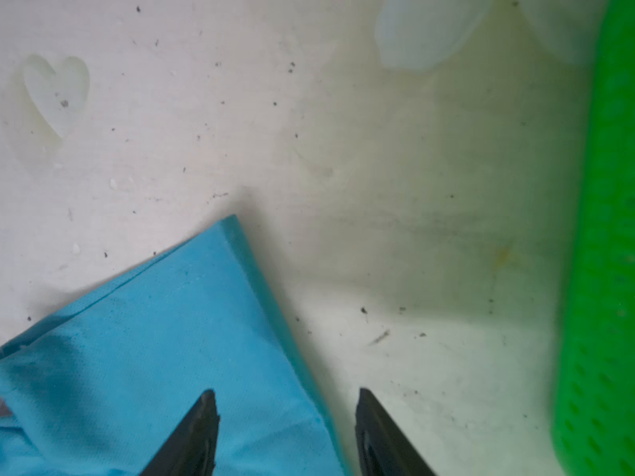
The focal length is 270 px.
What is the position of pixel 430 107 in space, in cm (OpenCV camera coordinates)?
(4.3, -4.7, 11.3)

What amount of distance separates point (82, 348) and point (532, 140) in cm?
21.7

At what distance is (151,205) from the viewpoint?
0.118 m

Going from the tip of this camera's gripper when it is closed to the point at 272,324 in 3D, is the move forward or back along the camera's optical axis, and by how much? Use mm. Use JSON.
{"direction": "forward", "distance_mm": 29}

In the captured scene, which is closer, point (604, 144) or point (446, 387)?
point (604, 144)

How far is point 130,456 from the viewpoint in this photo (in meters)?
0.125

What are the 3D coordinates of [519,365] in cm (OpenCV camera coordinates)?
(8.7, 5.3, 12.5)

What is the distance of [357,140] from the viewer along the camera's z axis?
11.4 centimetres

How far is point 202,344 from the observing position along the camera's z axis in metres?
0.123

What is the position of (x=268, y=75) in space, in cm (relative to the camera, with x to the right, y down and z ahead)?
(-2.1, -6.2, 11.1)

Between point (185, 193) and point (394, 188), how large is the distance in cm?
9.2

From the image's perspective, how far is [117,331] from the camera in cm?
12.1

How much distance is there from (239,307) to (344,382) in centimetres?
6.1

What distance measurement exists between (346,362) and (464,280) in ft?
0.203

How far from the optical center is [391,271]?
0.396 ft

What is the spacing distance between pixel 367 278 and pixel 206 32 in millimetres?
119

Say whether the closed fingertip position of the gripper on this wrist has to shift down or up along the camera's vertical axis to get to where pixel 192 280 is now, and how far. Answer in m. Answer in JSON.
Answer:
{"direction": "up", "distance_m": 0.036}

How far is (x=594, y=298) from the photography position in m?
0.103

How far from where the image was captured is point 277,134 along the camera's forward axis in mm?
114

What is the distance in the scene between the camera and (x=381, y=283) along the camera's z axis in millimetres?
122

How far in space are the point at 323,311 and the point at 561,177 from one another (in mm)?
106

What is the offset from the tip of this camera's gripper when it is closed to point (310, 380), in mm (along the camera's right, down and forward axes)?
(8, 10, 36)

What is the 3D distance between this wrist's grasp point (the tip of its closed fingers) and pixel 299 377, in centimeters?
3.3
